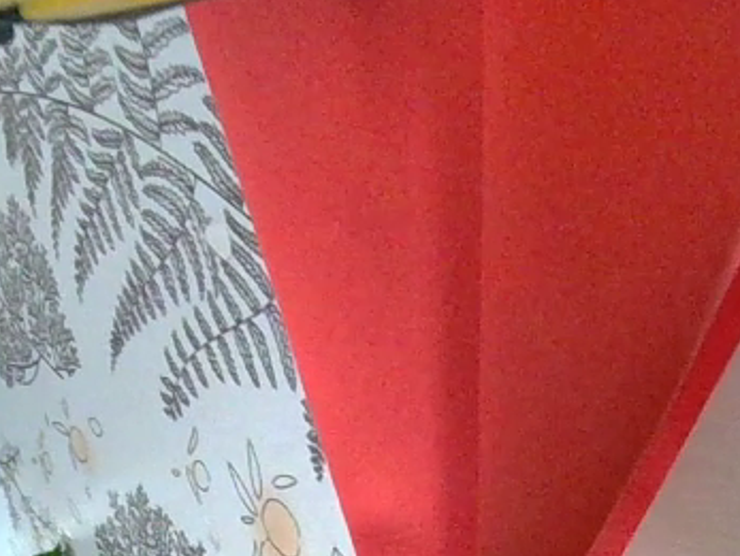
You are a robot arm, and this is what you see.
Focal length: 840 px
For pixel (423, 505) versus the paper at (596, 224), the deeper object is pixel (423, 505).
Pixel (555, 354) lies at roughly 7.9 cm from the camera.
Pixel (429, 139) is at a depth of 8.8 cm.
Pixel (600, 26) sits 7.1 cm from the camera.
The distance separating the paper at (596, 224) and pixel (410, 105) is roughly 2.5 cm.
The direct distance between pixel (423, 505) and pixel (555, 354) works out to 2.7 cm.
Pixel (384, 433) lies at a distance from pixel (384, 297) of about 1.6 cm.
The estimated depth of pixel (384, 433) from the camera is 9.8 cm.
